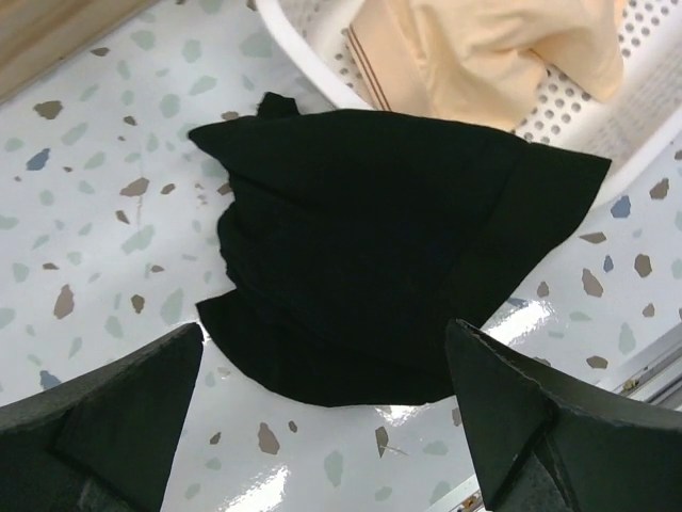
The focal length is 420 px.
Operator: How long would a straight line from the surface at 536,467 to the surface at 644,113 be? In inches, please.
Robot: 9.7
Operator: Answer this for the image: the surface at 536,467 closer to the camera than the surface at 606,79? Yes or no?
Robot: yes
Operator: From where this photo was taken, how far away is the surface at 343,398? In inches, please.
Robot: 9.9
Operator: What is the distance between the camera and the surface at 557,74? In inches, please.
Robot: 11.6
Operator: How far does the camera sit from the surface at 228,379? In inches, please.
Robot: 10.5
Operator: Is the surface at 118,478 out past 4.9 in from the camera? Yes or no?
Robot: no
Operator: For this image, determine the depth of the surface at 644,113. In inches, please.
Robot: 9.5
